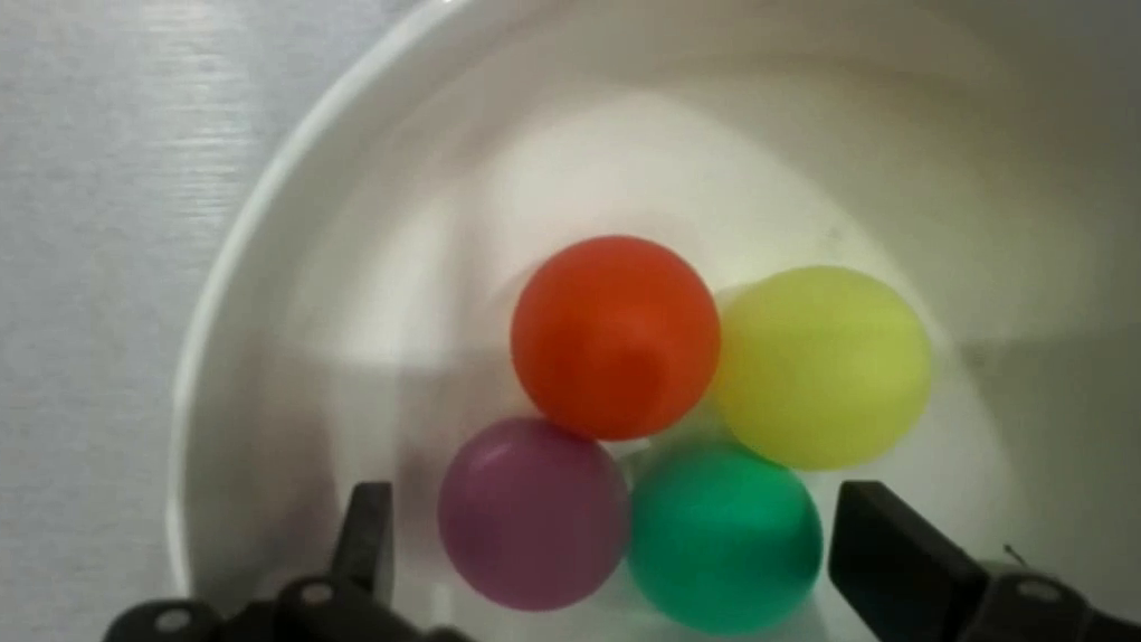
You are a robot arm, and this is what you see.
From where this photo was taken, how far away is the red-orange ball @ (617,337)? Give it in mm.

145 mm

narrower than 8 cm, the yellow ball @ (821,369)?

yes

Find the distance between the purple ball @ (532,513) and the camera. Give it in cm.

16.3 cm

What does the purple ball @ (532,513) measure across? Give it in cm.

4.0 cm

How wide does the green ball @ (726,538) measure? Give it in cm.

3.9 cm

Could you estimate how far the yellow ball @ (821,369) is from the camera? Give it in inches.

5.9 in

